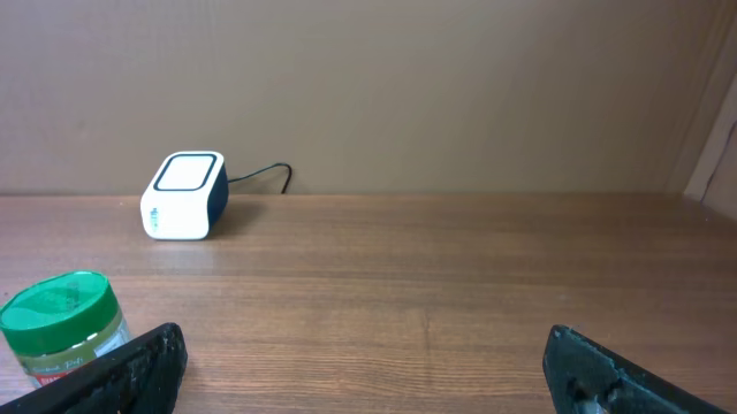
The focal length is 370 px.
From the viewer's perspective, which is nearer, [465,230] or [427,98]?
[465,230]

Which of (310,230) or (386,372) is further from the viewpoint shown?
(310,230)

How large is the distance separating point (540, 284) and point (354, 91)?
0.378 meters

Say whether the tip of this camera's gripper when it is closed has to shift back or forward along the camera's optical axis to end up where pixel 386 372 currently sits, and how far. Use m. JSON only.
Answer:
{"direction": "forward", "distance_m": 0.217}

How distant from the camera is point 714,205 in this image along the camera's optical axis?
1.945 ft

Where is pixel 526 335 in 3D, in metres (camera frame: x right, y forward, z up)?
(0.152, 0.348, -0.121)

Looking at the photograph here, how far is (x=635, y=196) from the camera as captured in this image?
63.1 cm

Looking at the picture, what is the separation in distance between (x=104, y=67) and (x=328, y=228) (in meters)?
0.426

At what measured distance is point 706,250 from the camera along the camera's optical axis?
47.9cm

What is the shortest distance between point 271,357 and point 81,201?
0.514 metres

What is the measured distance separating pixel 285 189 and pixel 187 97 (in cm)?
21.1

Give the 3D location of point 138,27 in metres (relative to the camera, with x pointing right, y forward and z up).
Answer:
(-0.331, 0.541, 0.263)

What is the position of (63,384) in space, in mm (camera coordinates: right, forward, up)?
(-51, 62, -30)

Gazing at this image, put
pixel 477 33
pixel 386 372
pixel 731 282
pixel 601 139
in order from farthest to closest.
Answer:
pixel 601 139 > pixel 477 33 > pixel 731 282 > pixel 386 372

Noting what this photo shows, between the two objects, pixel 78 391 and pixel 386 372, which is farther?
pixel 386 372

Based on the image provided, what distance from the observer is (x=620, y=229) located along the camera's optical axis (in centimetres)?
52.9

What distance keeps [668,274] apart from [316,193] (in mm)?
503

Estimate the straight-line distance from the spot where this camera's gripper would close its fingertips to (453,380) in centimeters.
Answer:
24.6

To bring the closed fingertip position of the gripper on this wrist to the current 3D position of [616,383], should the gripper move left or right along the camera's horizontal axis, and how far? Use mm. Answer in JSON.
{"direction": "right", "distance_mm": 47}

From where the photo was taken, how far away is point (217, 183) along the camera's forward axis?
52.4 cm

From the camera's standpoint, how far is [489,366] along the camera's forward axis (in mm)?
317

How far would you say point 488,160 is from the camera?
0.625 meters

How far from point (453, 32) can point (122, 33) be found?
486mm

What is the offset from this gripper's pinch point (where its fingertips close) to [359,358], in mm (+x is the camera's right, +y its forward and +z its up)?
(-4, 230, -98)

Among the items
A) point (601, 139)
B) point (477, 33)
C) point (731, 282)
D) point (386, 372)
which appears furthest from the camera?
point (601, 139)

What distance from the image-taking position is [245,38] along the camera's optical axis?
1.795ft

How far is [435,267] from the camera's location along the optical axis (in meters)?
0.448
